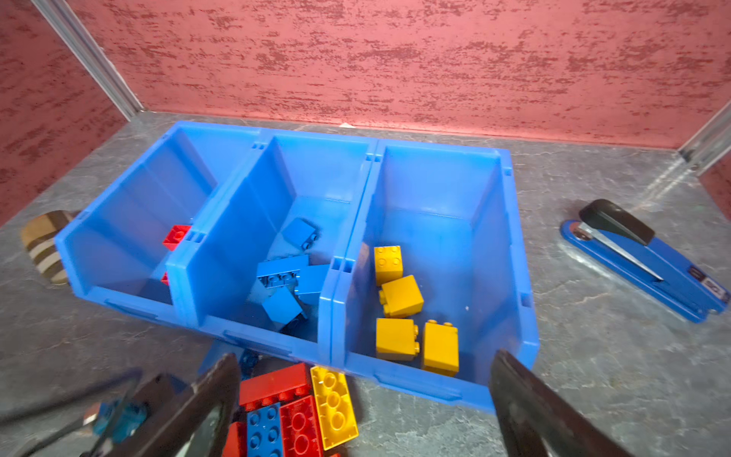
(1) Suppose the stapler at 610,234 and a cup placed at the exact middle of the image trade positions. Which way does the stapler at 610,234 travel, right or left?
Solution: Left.
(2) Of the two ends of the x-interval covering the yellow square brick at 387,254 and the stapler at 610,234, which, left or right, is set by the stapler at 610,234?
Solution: Right.
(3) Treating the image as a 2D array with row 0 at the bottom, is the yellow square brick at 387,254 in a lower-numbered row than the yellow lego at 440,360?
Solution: No.
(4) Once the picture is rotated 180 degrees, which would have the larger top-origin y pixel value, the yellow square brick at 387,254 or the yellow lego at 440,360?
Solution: The yellow square brick.
